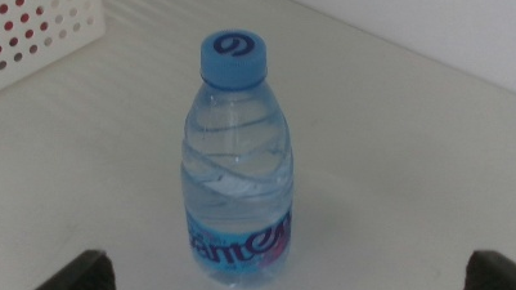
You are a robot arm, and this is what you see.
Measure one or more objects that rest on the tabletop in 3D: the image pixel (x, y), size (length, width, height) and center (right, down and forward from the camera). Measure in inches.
1. clear plastic water bottle: [237, 165]; [2.2, 1.2, 6.6]; [-0.4, 0.9, 12.2] in

